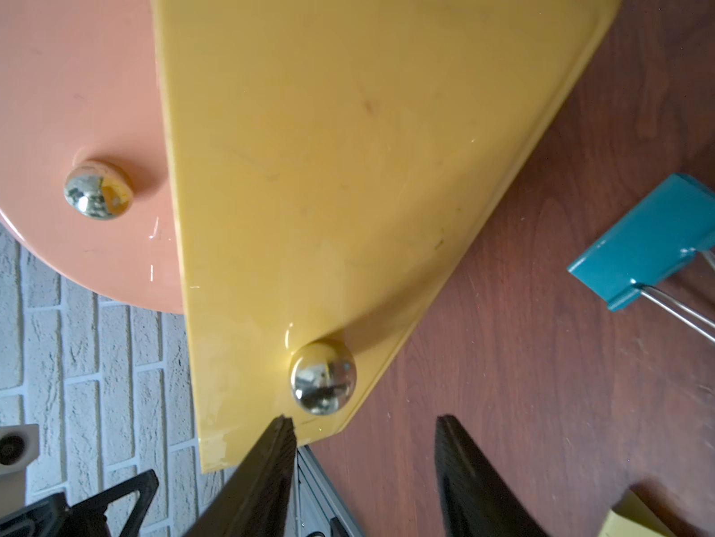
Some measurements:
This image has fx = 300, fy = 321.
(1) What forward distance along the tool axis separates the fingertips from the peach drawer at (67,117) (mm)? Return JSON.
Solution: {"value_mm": 82}
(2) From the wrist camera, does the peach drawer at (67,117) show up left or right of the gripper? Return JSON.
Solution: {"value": "left"}
